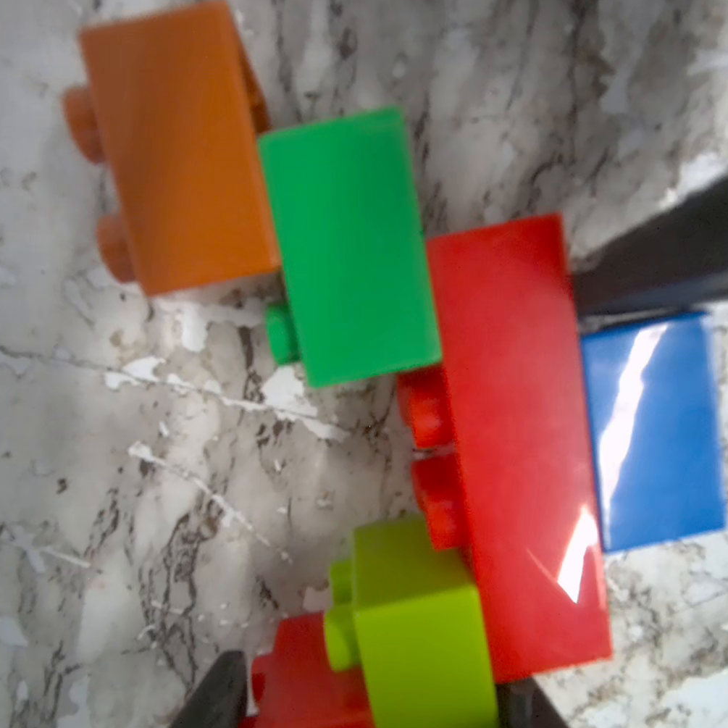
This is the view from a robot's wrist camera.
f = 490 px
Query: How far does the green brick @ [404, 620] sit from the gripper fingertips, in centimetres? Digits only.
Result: 3.1
